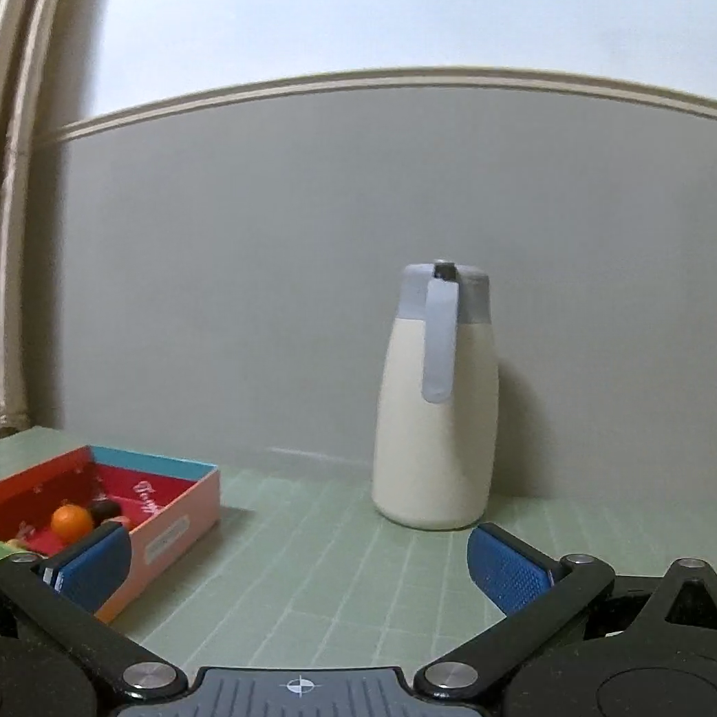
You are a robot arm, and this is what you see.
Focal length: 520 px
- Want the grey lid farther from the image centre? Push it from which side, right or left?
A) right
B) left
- B
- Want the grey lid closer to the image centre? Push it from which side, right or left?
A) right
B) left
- A
